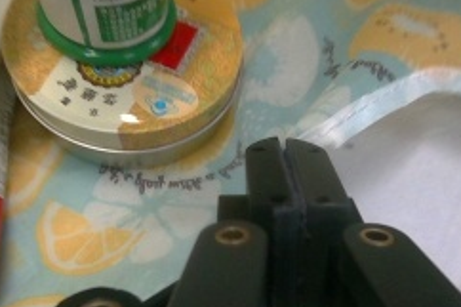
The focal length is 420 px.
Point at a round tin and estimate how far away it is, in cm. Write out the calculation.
Position in the image: (130, 113)
Edge pixels: (12, 75), (239, 75)
Apparent size = 239 - 12 = 227 px
Real size ≈ 6.4 cm
Distance from the camera = focal length × real size / apparent size = 420 × 6.4 / 227 = 11.8 cm
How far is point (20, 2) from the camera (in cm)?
12.3
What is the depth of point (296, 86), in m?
0.16
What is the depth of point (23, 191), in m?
0.13
